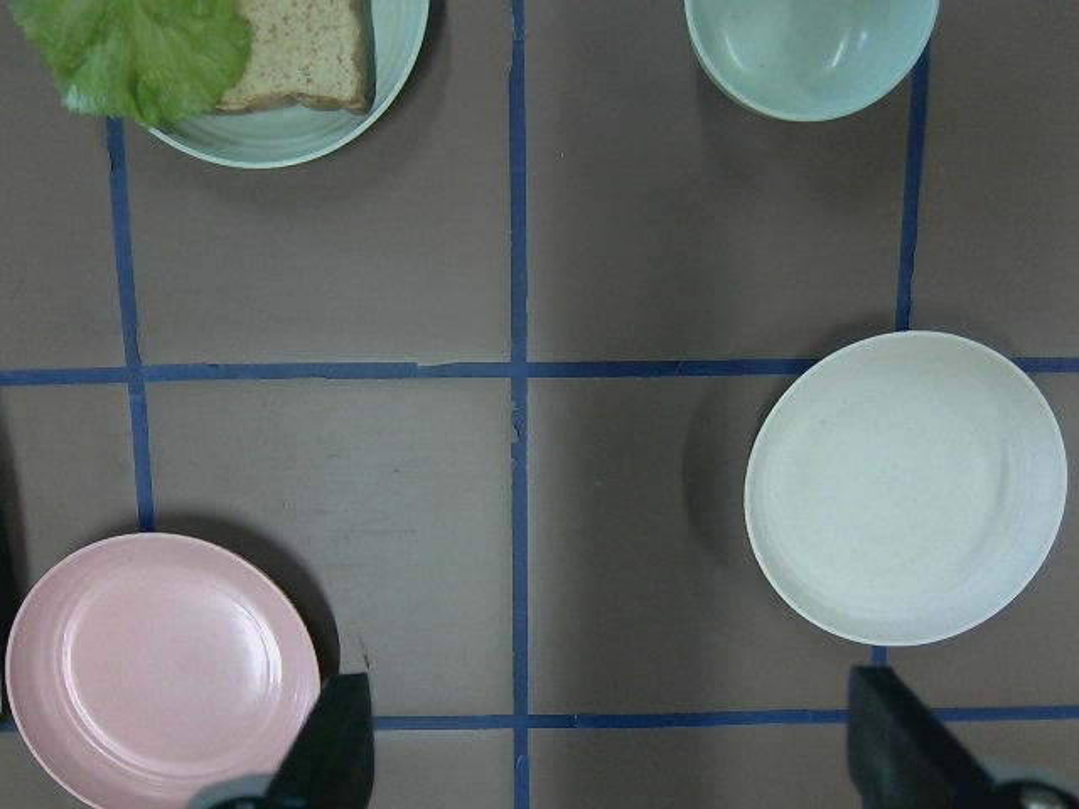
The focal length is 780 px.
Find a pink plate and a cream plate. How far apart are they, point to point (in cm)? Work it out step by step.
Pink plate: at (161, 681), depth ≈ 52.3 cm
Cream plate: at (907, 487), depth ≈ 50.5 cm
Offset in the image plane ≈ 50.9 cm
Depth offset = 52.3 - 50.5 = 1.8 cm
Distance = √(offset in the image plane² + depth offset²) = √(50.9² + 1.8²) = 50.9 cm
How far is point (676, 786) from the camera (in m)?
0.540
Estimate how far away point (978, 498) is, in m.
0.507
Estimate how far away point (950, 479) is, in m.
0.505
